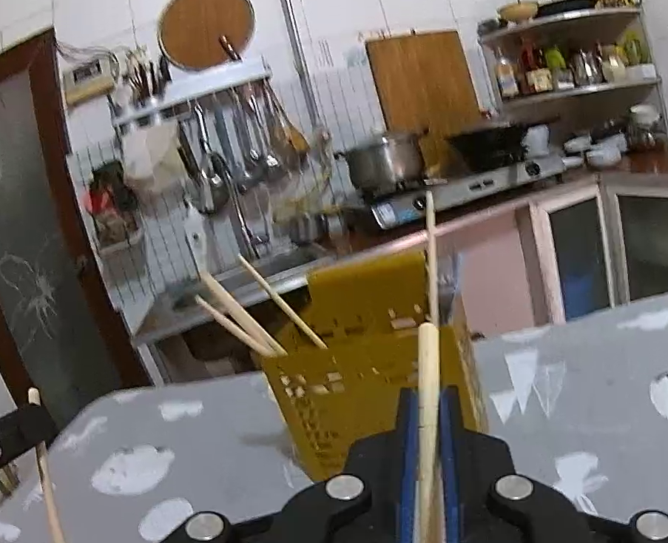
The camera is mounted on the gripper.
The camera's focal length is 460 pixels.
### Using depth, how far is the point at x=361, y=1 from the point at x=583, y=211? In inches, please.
47.6 inches

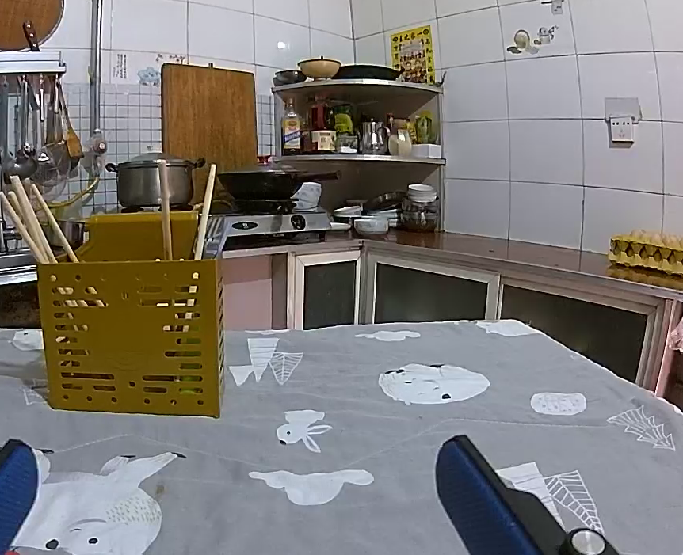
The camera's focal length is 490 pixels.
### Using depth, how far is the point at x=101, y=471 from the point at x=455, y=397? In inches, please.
12.2 inches

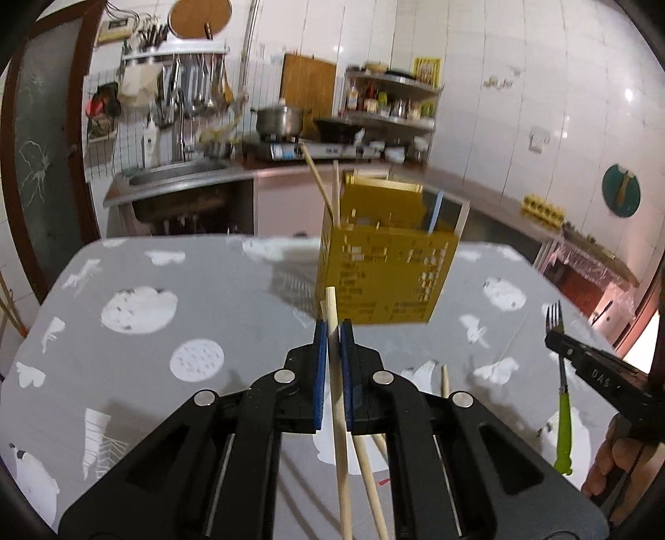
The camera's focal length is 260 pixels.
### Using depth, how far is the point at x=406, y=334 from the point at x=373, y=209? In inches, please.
6.5 inches

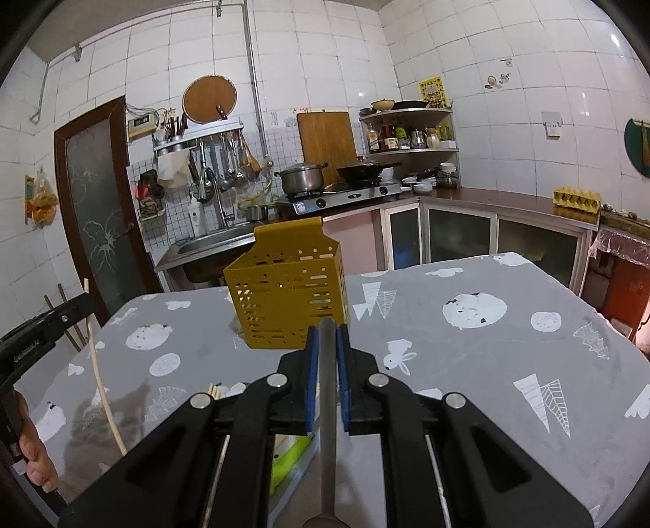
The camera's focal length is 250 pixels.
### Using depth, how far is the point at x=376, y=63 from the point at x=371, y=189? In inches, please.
56.5 inches

